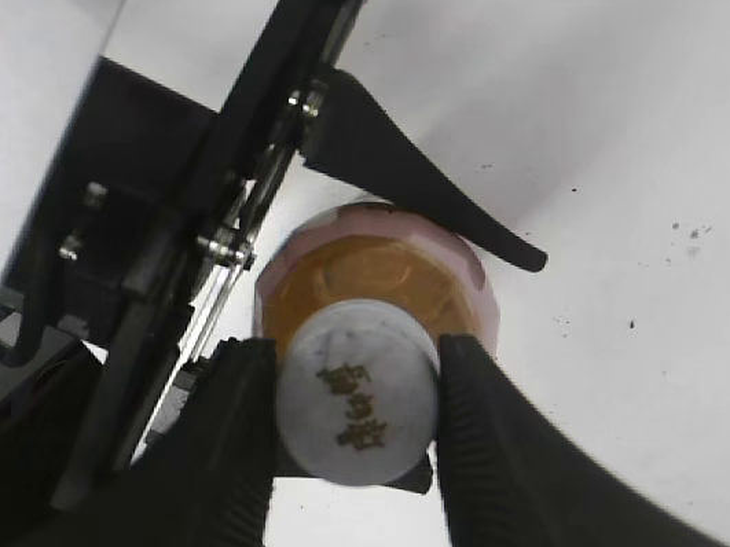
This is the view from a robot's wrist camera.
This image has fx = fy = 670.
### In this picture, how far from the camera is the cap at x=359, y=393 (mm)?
109 mm

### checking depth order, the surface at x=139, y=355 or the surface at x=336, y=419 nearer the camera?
the surface at x=336, y=419

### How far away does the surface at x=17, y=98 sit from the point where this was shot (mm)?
84 mm

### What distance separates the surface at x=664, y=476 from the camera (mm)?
329 mm

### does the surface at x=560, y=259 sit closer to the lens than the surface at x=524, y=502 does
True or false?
false

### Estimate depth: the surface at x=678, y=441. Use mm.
327 mm

